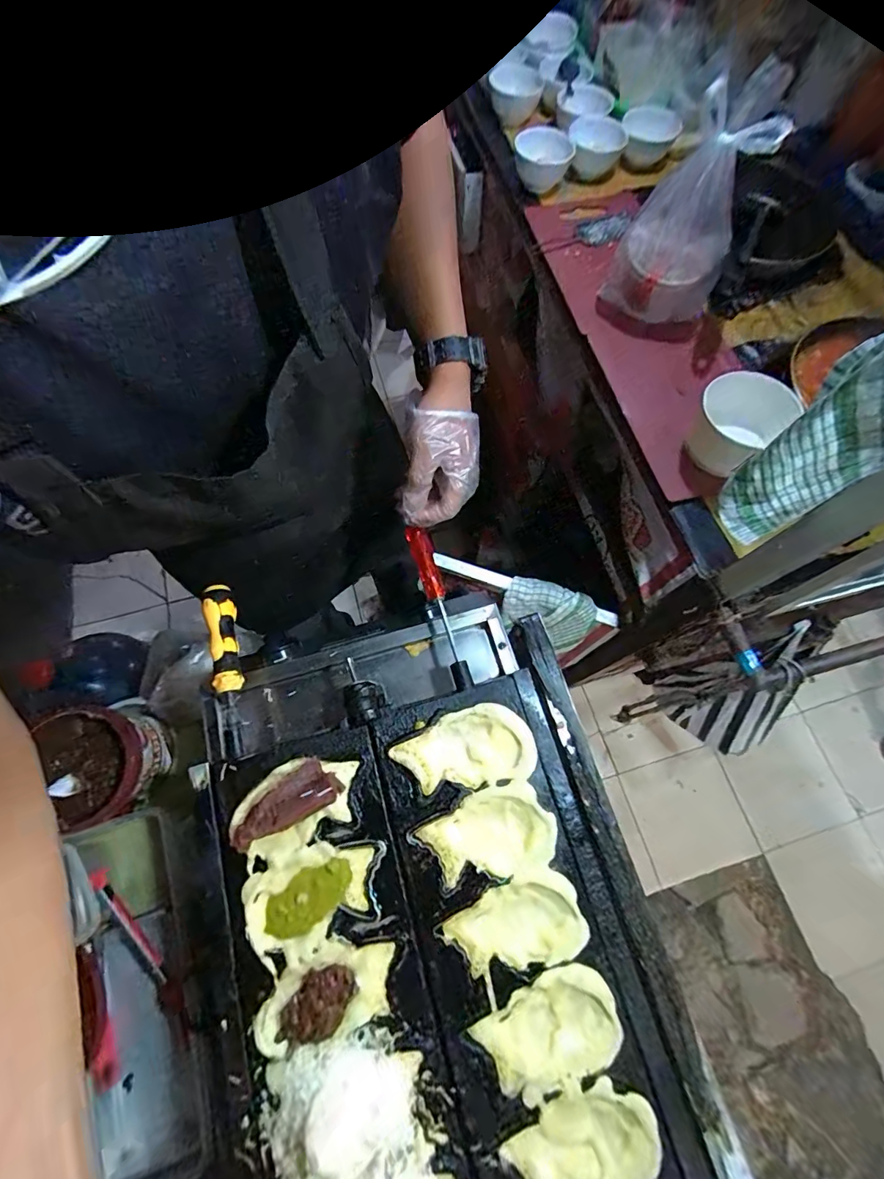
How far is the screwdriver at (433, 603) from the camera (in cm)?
52.3
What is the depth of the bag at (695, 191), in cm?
55.6
